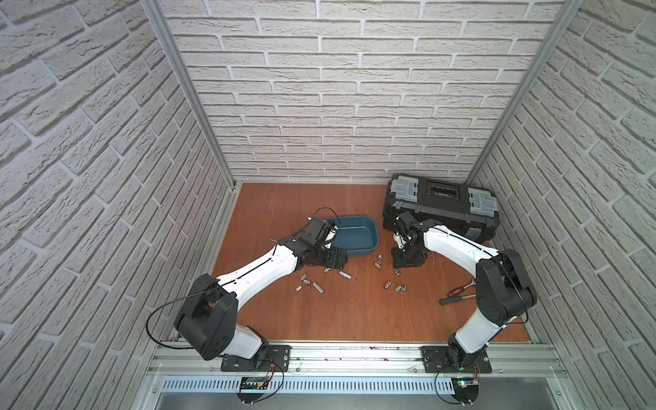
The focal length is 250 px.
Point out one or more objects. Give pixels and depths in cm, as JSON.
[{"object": "long chrome socket", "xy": [316, 286], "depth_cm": 89.7}, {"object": "black grey toolbox", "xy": [463, 207], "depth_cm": 91.2}, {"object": "red black screwdriver", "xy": [455, 295], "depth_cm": 87.6}]
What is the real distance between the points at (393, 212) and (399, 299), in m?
0.315
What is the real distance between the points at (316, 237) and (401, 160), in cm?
68.6
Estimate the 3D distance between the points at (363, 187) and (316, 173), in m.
0.242
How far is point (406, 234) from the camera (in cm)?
77.3
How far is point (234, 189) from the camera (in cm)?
123.5
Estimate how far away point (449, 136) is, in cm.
106.6
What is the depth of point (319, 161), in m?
1.165
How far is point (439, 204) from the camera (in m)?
0.930
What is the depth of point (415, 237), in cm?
67.8
